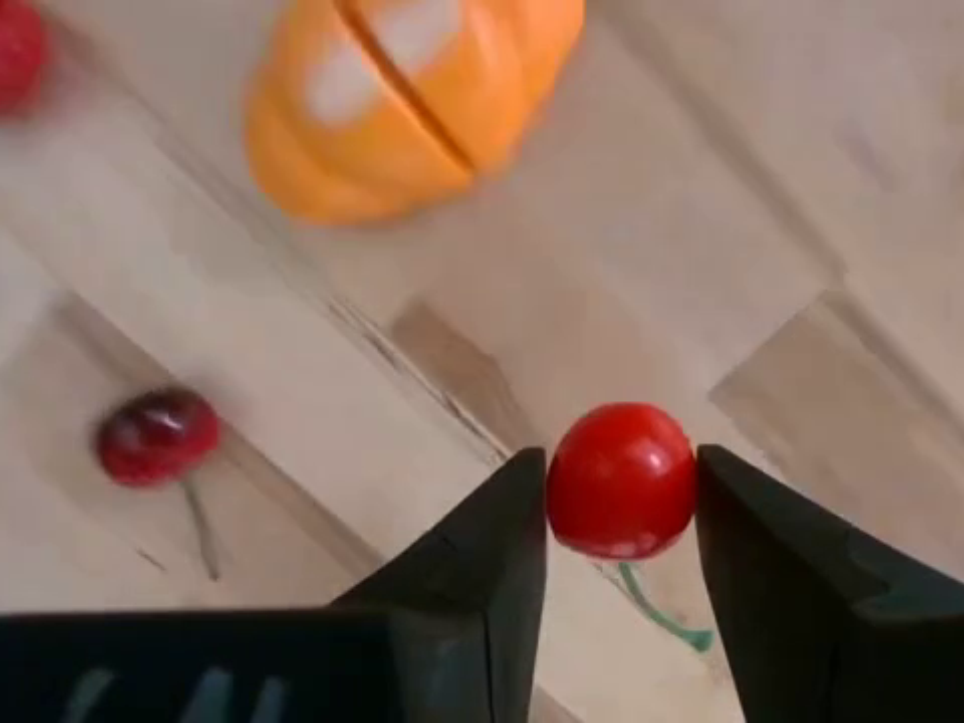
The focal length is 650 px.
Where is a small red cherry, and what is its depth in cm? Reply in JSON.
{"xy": [619, 478], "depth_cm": 9.7}
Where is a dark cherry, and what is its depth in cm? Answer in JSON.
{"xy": [157, 434], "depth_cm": 13.7}
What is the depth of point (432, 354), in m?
0.151
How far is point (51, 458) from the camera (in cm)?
15.6
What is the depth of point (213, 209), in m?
0.141
